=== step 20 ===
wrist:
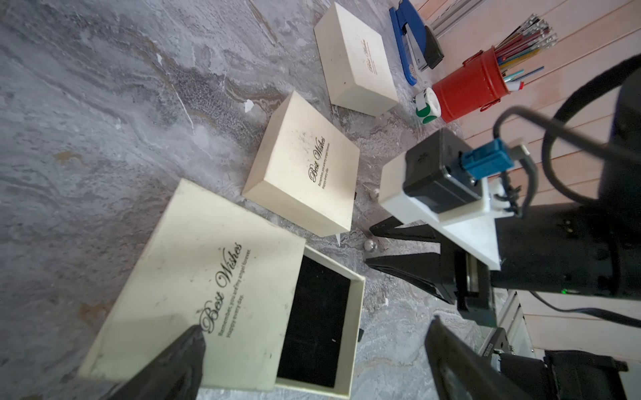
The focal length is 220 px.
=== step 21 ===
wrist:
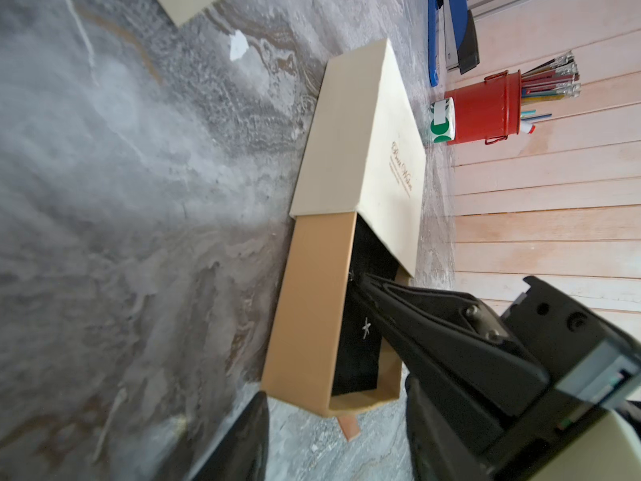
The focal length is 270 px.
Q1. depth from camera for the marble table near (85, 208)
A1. 66mm

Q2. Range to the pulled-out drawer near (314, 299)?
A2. 103mm

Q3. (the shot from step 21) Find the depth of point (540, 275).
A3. 579mm

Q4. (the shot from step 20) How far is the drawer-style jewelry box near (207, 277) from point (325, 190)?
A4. 94mm

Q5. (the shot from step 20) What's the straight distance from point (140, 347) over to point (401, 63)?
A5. 498mm

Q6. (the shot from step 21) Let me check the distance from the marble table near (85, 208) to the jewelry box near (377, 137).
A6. 102mm

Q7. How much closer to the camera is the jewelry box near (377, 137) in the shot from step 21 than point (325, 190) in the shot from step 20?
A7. 46mm

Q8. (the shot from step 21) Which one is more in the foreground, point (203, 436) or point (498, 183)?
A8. Point (203, 436)

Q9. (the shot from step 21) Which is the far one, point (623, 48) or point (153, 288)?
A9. Point (623, 48)

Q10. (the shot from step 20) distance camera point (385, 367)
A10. 214mm

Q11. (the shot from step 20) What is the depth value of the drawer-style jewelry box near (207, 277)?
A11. 105mm

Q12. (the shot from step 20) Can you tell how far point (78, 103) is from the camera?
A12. 116mm

